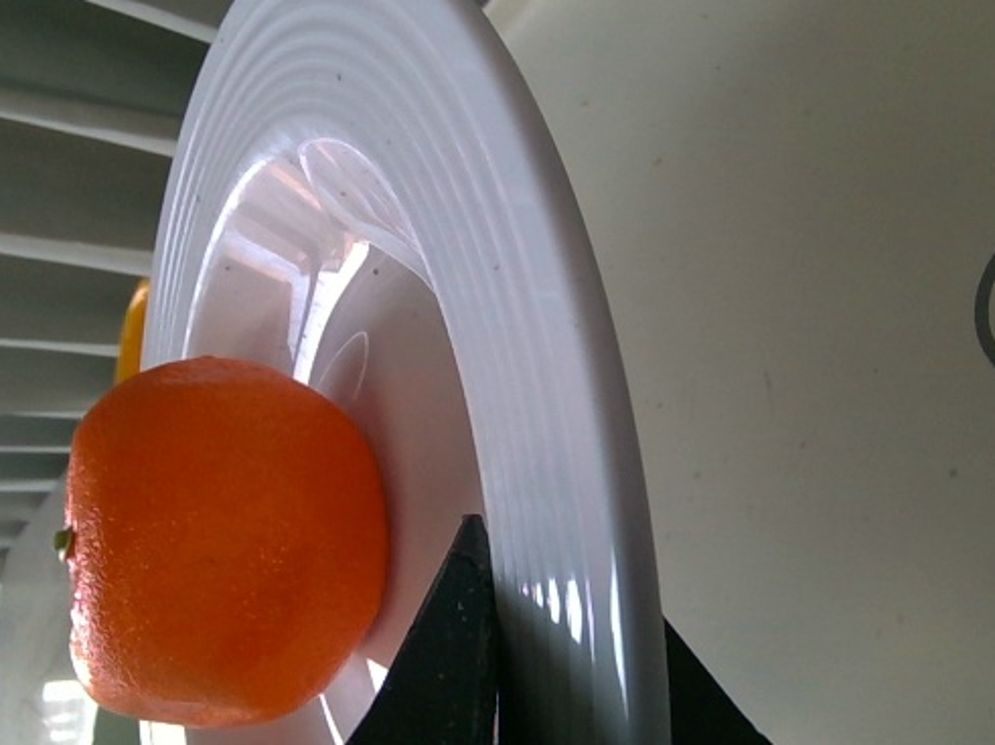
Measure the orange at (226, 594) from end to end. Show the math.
Physical size ≈ 6.6 cm
Opposite edges: (226, 361), (226, 725)
Apparent size = 725 − 361 = 364 px
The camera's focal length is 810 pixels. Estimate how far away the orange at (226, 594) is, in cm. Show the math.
Distance = focal length × physical size / apparent size = 810 × 6.6 / 364 = 14.7 cm
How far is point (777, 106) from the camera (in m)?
0.185
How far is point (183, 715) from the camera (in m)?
0.141
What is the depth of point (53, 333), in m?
0.619
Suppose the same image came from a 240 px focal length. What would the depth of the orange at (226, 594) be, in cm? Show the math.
Distance = focal length × physical size / apparent size = 240 × 6.6 / 364 = 4.4 cm
